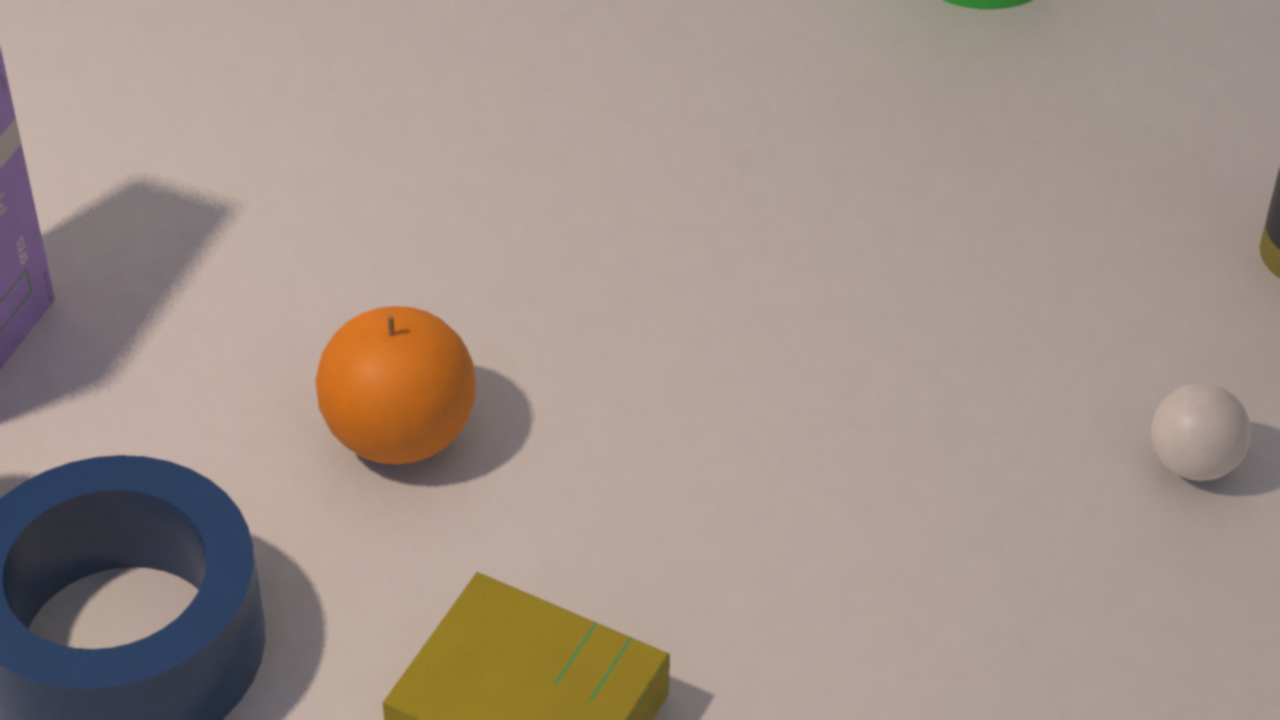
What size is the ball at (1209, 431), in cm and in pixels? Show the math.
Physical span ≈ 3.9 cm
Edges: (1152, 431), (1250, 431)
Span in pixels = 1250 − 1152 = 98 px
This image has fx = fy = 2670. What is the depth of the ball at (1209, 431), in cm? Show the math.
Depth = focal length × physical span / span in pixels = 2670 × 3.9 / 98 = 106.3 cm
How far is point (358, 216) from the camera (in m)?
1.201
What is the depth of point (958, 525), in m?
1.082
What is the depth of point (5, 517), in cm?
101.8
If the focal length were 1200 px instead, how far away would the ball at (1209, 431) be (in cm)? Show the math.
Depth = focal length × physical span / span in pixels = 1200 × 3.9 / 98 = 47.8 cm
